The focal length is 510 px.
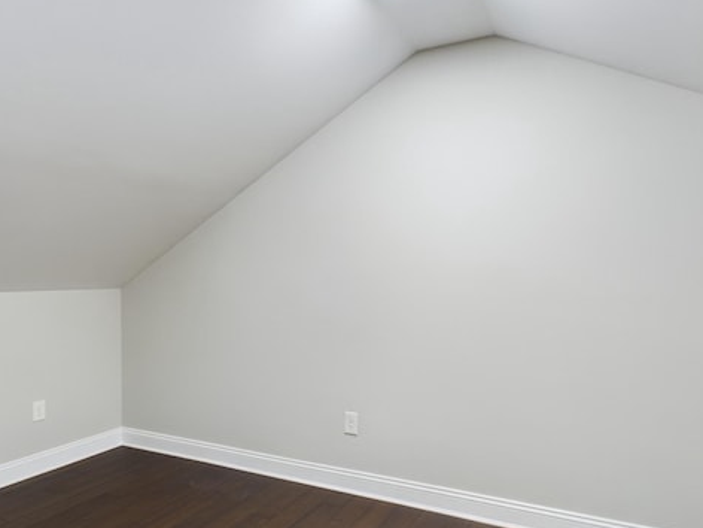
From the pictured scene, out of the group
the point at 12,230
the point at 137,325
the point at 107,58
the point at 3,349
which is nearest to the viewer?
the point at 107,58

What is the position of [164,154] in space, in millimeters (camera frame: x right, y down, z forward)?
(-867, -502, 2354)

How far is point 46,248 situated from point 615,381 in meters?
2.79

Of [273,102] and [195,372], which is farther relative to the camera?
[195,372]

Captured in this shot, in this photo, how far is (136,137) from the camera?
7.01 ft

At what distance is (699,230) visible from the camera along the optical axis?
7.04 ft

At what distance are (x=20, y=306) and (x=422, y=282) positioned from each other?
2260 millimetres

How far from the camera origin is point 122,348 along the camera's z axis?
3453 mm

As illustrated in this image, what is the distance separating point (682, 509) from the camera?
84.2 inches

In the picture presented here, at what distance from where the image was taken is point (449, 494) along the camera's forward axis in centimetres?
252

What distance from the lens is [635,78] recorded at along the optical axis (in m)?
2.26

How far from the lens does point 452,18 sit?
2.33 metres

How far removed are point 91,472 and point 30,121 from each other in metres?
2.14

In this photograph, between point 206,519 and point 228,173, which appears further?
point 228,173

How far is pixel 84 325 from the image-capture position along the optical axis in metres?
3.20

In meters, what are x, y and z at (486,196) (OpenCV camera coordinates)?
(0.64, -0.32, 2.49)

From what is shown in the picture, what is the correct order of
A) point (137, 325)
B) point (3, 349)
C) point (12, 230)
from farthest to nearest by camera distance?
point (137, 325) > point (3, 349) > point (12, 230)

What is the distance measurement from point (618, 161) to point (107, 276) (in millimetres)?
2922

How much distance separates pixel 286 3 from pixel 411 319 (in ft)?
5.01

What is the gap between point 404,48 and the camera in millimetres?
2579

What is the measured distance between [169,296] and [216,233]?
0.55m

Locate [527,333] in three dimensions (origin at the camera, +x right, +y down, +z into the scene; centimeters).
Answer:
(82, 33, 240)
